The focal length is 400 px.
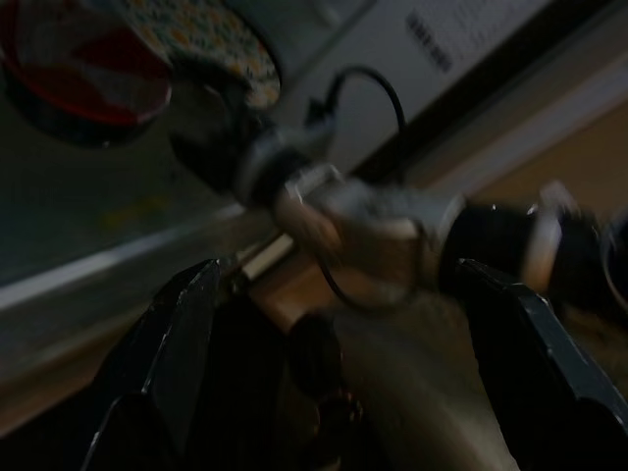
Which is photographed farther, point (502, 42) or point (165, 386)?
point (502, 42)

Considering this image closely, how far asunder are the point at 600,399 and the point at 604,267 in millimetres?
160

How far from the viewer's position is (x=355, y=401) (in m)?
0.370

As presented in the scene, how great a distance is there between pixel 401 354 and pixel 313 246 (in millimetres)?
160

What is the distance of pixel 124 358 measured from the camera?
70mm

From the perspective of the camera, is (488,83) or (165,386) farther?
(488,83)

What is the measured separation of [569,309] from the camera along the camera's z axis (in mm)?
209

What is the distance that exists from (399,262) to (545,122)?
0.212m

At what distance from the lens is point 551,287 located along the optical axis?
203 mm

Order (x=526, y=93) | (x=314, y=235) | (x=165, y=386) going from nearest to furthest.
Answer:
(x=165, y=386) < (x=314, y=235) < (x=526, y=93)

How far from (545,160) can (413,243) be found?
19.8 centimetres

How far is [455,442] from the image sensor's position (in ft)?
0.938

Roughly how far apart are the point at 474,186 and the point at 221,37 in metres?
0.291

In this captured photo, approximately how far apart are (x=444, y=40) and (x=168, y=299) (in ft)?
1.257

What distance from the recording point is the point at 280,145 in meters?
0.278

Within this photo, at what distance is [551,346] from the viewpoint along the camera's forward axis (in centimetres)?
7.1

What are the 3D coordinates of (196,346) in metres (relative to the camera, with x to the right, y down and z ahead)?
(-0.027, 0.025, 0.088)

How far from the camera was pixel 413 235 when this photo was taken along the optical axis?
229 mm

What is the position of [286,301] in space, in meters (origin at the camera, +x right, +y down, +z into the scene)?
(-0.050, 0.110, 0.637)

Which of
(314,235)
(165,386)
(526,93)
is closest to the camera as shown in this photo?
(165,386)

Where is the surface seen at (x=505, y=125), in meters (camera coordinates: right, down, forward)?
(0.172, -0.098, 0.365)

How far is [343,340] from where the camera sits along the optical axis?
0.392m
